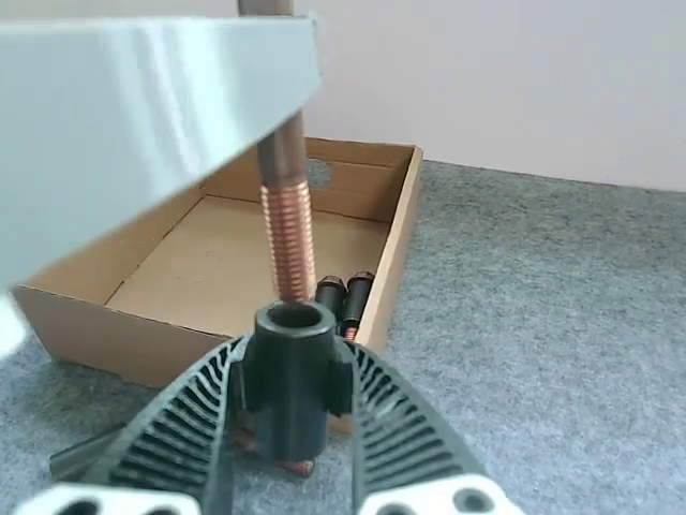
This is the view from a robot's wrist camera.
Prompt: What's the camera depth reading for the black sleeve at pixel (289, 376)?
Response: 10.9 cm

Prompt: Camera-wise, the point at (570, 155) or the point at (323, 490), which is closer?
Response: the point at (323, 490)

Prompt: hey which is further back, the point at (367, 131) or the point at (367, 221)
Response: the point at (367, 131)

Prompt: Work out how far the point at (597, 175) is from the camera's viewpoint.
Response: 40.1 cm

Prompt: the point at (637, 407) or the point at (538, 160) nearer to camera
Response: the point at (637, 407)

